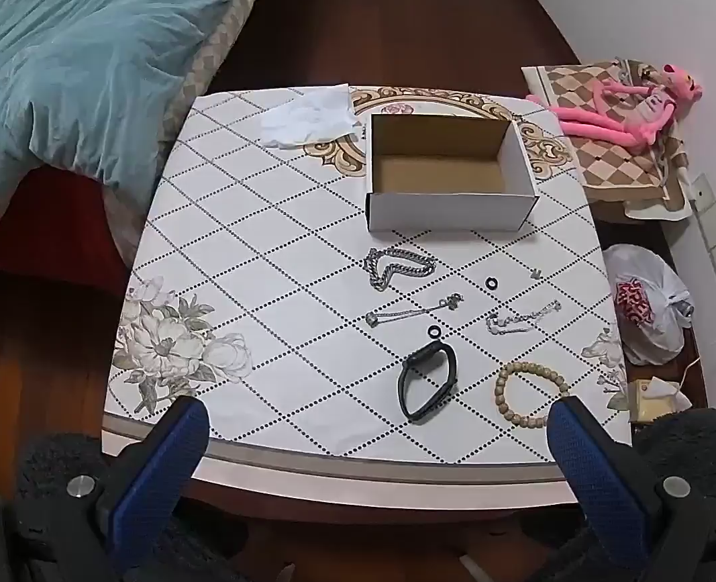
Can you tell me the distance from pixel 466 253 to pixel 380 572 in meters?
0.632

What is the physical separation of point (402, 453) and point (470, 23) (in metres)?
1.706

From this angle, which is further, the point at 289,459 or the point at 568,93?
the point at 568,93

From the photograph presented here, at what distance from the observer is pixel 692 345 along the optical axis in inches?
30.15

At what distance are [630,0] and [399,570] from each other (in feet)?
5.261

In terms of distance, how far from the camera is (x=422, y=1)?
4.922 ft

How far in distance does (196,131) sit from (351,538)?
0.759 metres

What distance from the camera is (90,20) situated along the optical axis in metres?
0.432

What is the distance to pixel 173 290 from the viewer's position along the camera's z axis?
434mm

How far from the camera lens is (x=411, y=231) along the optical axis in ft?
1.518

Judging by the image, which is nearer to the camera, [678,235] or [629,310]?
[629,310]

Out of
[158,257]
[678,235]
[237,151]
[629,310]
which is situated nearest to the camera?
[158,257]

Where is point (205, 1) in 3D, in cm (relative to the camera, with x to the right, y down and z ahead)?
(-28.5, -52.0, 57.5)

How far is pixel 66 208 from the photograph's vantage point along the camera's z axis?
52.2 centimetres

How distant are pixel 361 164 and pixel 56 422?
924 mm

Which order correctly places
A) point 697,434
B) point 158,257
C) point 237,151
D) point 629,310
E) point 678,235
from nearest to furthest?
point 697,434
point 158,257
point 237,151
point 629,310
point 678,235

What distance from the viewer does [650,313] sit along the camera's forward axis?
2.276 ft

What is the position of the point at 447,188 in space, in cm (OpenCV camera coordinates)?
(10.9, -12.5, 48.5)

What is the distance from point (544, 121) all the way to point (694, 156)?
0.572 m

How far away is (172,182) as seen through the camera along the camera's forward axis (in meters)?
0.497

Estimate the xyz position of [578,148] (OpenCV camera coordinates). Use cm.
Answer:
(51.7, -33.4, 83.0)

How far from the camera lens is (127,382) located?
15.34 inches

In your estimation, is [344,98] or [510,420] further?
[344,98]
